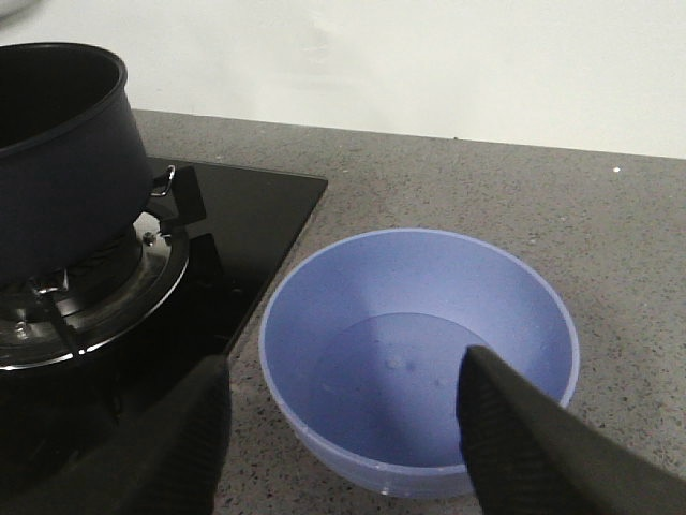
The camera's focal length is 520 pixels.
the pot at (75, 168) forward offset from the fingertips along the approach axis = 18.0 centimeters.
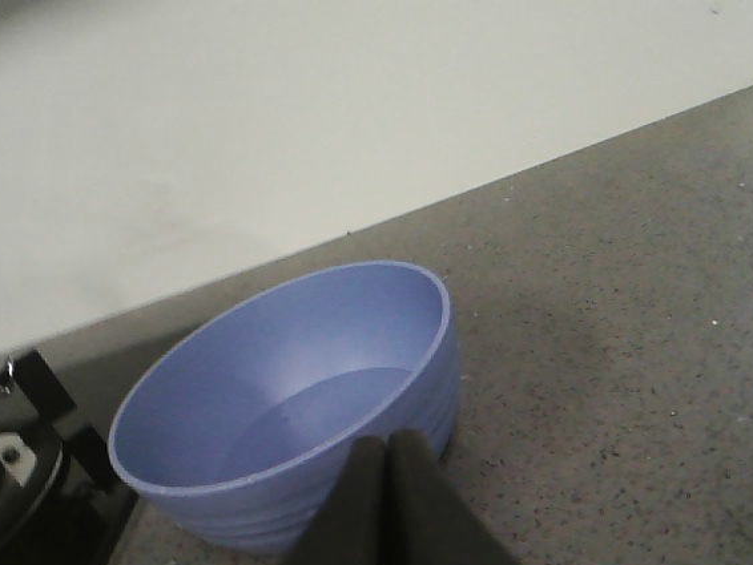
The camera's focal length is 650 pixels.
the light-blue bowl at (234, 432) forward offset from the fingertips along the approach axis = 18.1 centimeters.
